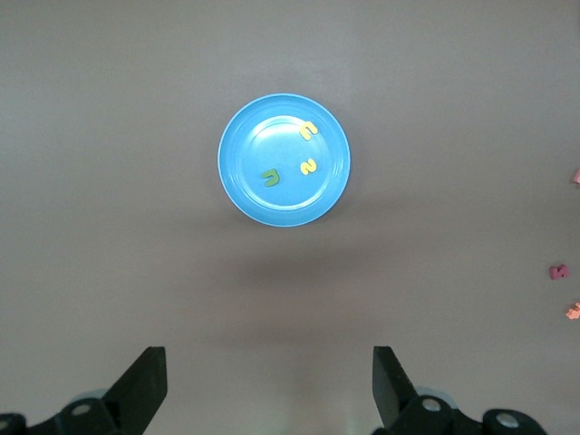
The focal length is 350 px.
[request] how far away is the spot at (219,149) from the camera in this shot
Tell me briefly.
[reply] The spot at (219,149) sits 51.6 centimeters from the camera.
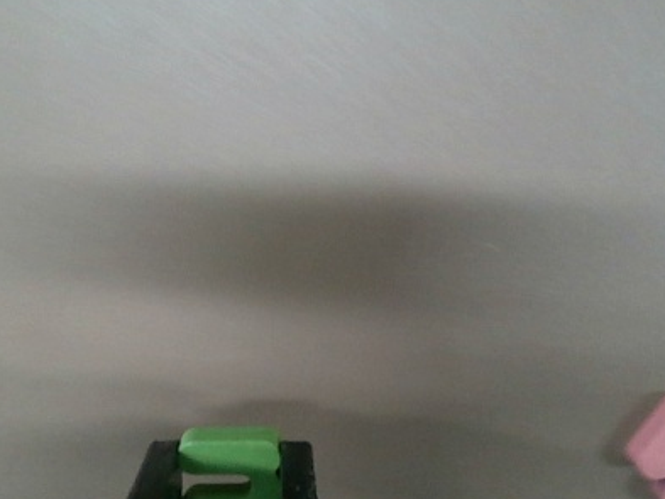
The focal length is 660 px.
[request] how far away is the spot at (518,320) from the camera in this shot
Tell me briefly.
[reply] The spot at (518,320) sits 19.1 centimeters from the camera.
